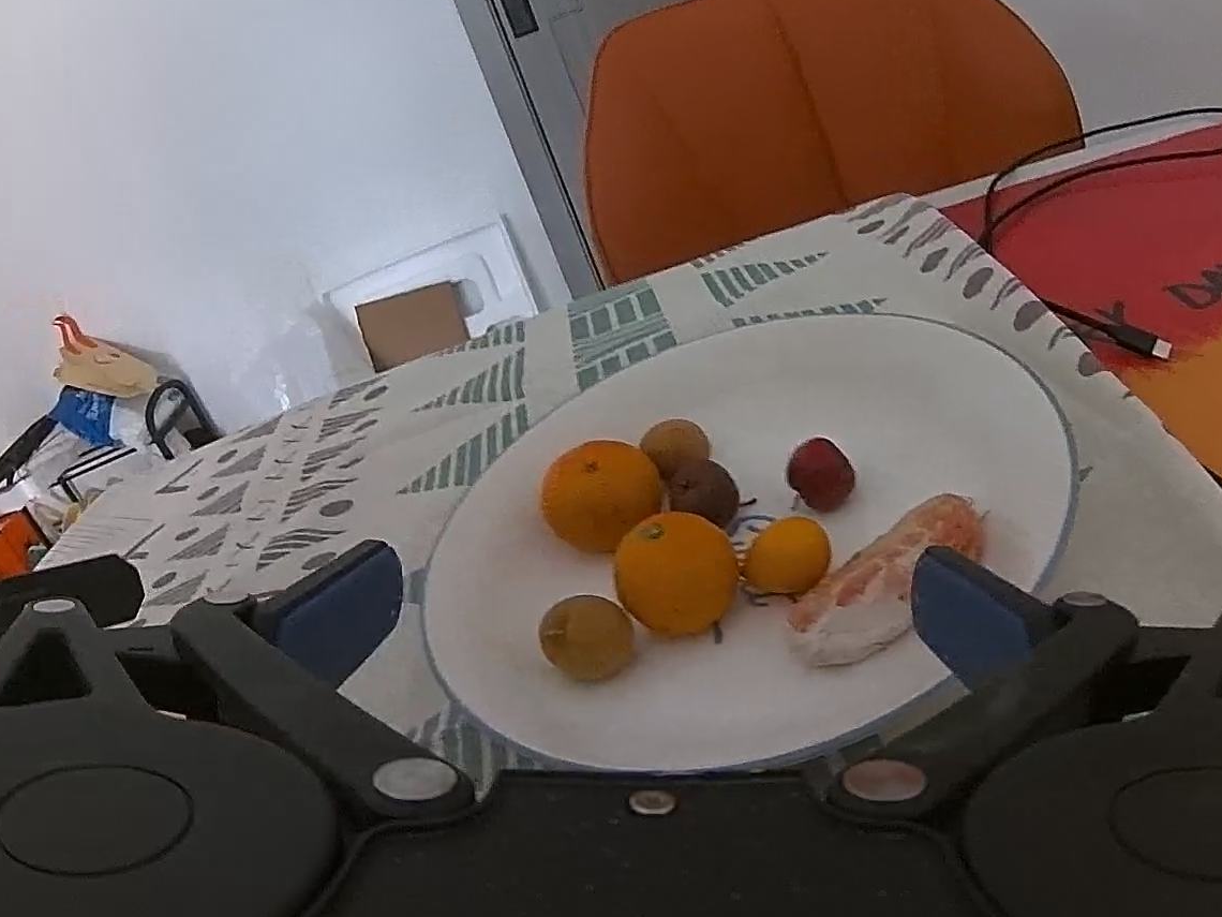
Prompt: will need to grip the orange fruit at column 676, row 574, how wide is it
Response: Approx. 36mm

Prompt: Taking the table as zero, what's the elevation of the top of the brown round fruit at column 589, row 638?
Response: Approx. 31mm

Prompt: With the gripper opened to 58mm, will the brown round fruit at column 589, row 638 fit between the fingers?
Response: Yes

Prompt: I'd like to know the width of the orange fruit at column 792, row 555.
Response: Approx. 25mm

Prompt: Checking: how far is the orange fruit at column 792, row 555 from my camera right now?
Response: Approx. 228mm

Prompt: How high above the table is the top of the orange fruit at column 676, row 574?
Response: Approx. 40mm

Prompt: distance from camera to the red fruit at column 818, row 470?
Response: Approx. 255mm

